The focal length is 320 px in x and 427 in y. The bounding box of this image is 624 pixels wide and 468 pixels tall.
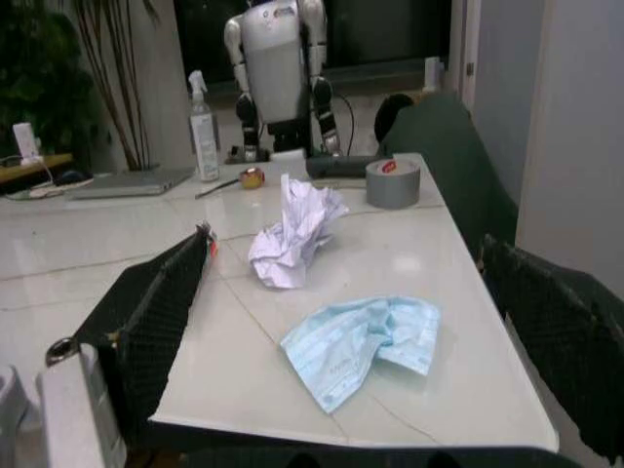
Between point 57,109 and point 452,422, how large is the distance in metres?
3.243

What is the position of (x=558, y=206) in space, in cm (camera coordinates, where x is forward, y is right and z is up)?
(71.6, 56.9, 5.4)

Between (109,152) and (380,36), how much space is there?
103.67 inches

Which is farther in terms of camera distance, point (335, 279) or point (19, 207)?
point (19, 207)

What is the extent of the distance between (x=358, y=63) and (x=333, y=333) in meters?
2.222

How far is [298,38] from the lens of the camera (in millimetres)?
997

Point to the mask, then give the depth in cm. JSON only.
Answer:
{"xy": [363, 343], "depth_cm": 30.7}

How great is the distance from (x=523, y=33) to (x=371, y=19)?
49.01 inches

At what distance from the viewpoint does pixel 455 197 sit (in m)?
1.037

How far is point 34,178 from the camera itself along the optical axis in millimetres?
1681

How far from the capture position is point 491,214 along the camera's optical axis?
101.3 cm

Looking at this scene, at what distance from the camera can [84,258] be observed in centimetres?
54.5

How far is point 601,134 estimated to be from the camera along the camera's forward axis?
0.617 meters

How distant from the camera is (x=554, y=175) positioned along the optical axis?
71.2 centimetres

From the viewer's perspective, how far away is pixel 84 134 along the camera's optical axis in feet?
9.288

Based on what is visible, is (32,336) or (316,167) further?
(316,167)

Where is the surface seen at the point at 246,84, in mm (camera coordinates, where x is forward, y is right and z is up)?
(1117, -225, 407)

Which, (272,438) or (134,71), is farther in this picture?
(134,71)
